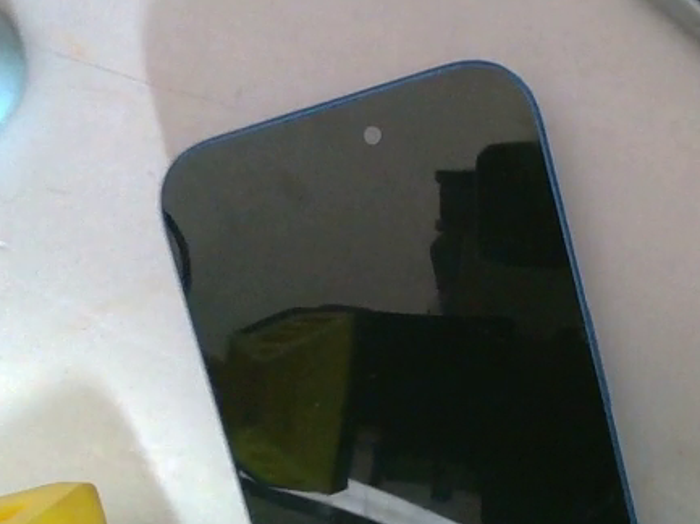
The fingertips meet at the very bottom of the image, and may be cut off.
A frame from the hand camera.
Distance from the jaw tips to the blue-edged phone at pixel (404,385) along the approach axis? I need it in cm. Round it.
roughly 3 cm
